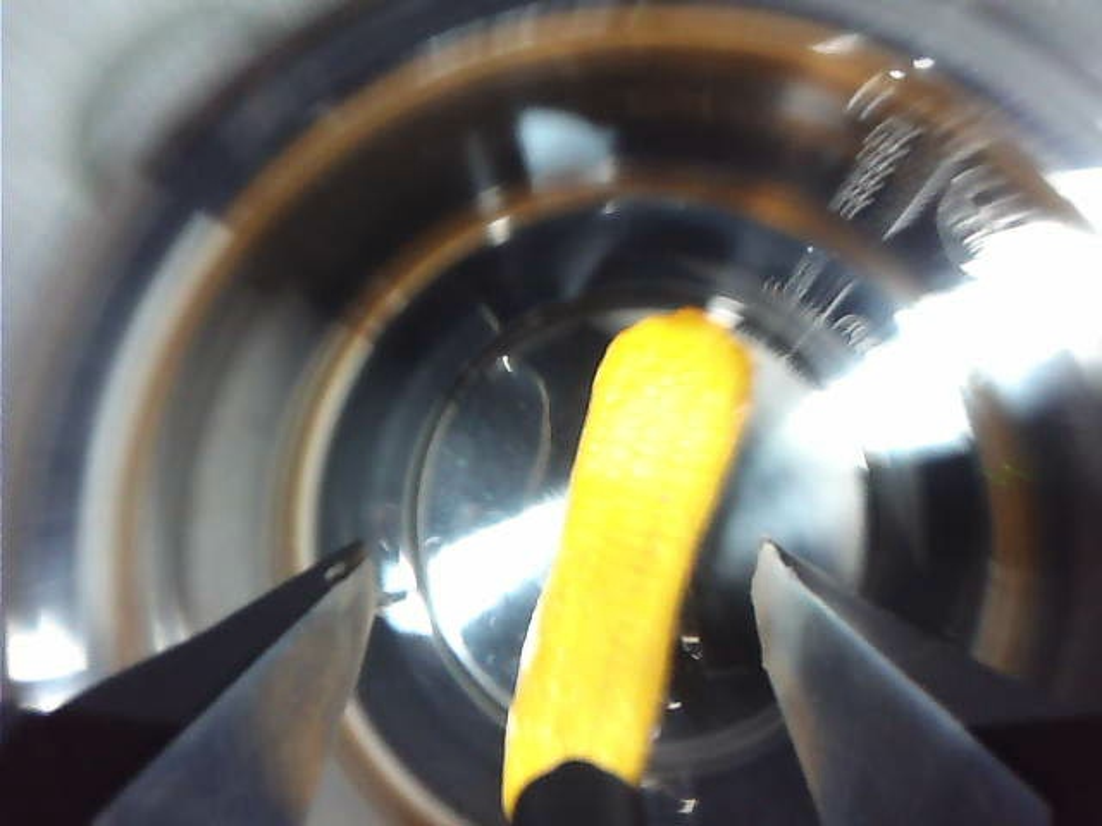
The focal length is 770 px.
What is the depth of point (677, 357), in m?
0.176
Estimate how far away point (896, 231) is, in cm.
19.3
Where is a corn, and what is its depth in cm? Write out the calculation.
Pixel: (672, 386)
Opposite edges: (575, 757), (693, 311)
Span in the image = √((693 − 575)² + (757 − 311)²) = 461 px
Real span ≈ 10.2 cm
Distance from the camera = focal length × real span / span in the image = 770 × 10.2 / 461 = 17.0 cm
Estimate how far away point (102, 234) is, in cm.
18.4
